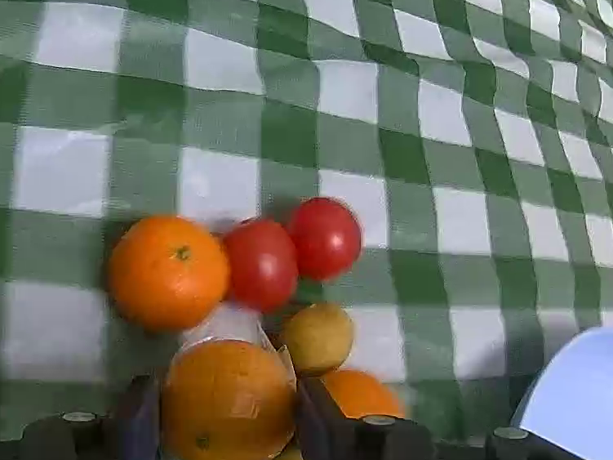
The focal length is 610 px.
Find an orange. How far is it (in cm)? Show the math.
Position in the image: (168, 269)
Opposite edges: (121, 237), (212, 310)
Apparent span = √((212 - 121)² + (310 - 237)²) = 117 px
Actual span ≈ 3.8 cm
Distance = focal length · actual span / apparent span = 610 · 3.8 / 117 = 19.8 cm
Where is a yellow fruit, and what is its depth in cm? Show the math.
Position in the image: (318, 335)
Opposite edges: (306, 307), (334, 369)
Apparent span = √((334 - 306)² + (369 - 307)²) = 68 px
Actual span ≈ 2.5 cm
Distance = focal length · actual span / apparent span = 610 · 2.5 / 68 = 22.4 cm
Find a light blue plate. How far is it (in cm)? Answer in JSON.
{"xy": [608, 398], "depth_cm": 27.6}
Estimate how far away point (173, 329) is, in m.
0.20
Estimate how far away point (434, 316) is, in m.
0.26
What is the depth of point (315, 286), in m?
0.24
